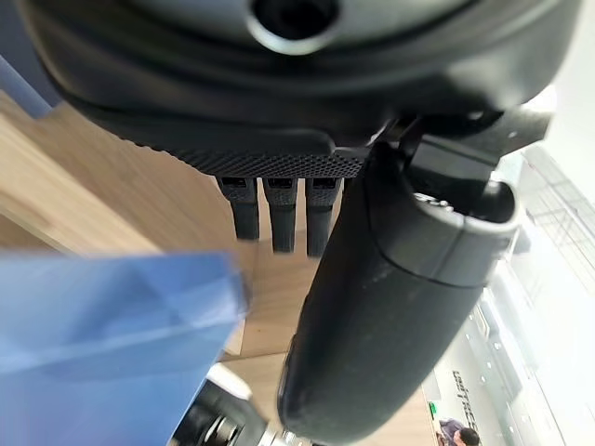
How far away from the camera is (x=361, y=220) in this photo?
0.202ft

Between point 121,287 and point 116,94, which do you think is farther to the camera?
point 121,287

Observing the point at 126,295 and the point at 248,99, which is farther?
the point at 126,295

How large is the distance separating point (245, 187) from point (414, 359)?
0.322 feet

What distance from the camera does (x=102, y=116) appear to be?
0.05 meters

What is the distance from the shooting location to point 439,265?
0.06 metres

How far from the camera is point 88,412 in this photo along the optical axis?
0.12m

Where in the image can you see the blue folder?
(102, 315)

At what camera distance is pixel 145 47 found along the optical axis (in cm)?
4.1

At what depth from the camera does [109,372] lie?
9.4cm

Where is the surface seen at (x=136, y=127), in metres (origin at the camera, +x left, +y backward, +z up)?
(0.035, -0.056, 0.021)

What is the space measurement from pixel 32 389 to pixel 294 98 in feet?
0.35

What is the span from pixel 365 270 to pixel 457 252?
19 mm

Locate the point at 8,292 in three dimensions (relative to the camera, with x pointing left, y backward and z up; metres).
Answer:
(0.088, -0.080, -0.017)

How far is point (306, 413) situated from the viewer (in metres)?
0.10

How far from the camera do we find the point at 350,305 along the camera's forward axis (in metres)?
0.07

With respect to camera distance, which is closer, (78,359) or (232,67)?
(232,67)
